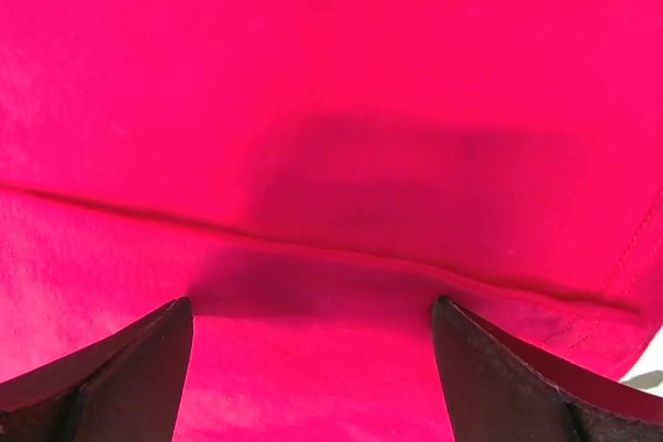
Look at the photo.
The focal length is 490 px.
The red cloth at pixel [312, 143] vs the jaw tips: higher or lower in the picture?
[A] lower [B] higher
[B] higher
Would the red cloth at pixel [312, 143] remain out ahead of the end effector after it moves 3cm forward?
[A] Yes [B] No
[B] No
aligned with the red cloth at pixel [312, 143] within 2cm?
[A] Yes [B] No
[B] No
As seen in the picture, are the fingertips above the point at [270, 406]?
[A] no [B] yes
[B] yes
